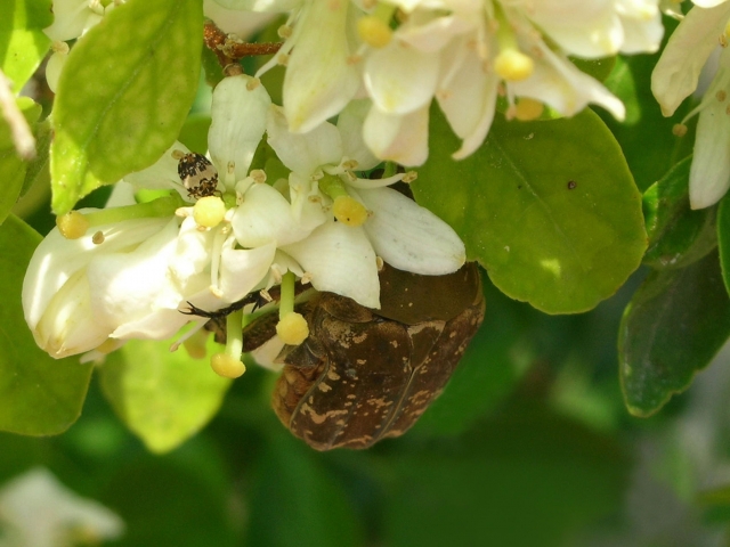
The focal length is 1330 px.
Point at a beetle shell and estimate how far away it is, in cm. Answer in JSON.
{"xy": [376, 358], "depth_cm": 10.6}
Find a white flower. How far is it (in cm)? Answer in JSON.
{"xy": [368, 236], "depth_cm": 9.9}
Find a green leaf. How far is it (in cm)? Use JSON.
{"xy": [542, 209], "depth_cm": 10.2}
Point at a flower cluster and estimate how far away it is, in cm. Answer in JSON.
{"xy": [232, 235], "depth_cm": 9.5}
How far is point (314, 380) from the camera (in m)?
0.110
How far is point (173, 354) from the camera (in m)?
0.142
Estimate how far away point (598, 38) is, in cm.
8.5
